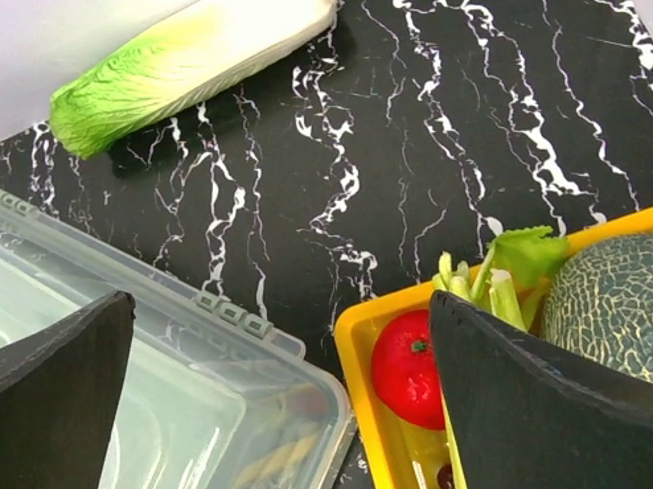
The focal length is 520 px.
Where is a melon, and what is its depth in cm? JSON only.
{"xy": [624, 307], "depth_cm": 24.3}
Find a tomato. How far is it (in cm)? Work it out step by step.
Location: (405, 376)
Edges: (396, 319), (412, 423)
Apparent size = √((412 − 396)² + (423 − 319)²) = 105 px
Real size ≈ 6.6 cm
Distance from the camera = focal length × real size ÷ apparent size = 520 × 6.6 ÷ 105 = 32.7 cm
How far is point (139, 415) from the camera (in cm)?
23.1
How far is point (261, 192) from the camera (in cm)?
47.9
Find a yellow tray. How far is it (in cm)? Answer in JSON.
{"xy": [405, 452], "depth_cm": 35.1}
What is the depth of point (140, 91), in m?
0.482
